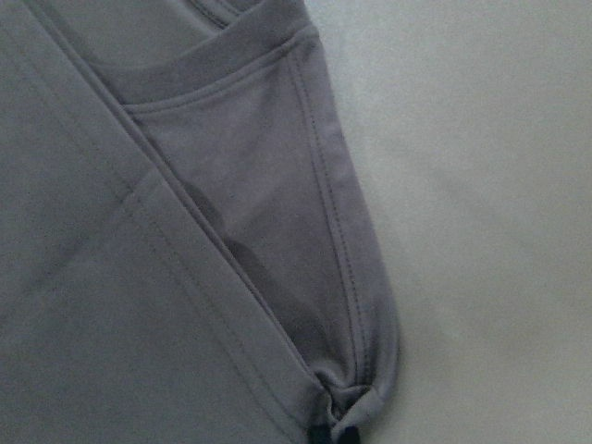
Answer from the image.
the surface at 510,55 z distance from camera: 15.9 centimeters
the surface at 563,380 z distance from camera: 14.7 centimeters
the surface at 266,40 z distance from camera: 17.1 centimeters
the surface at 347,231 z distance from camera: 16.1 centimeters
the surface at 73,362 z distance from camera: 17.5 centimeters
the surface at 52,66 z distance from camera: 18.3 centimeters
